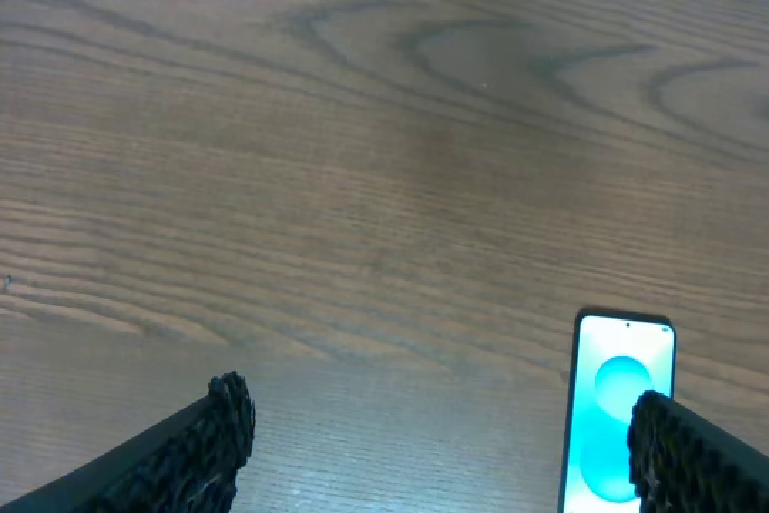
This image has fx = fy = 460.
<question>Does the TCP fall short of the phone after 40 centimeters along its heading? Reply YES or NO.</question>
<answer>NO</answer>
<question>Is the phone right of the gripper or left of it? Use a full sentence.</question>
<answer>In the photo, the phone is found to the right of the gripper.</answer>
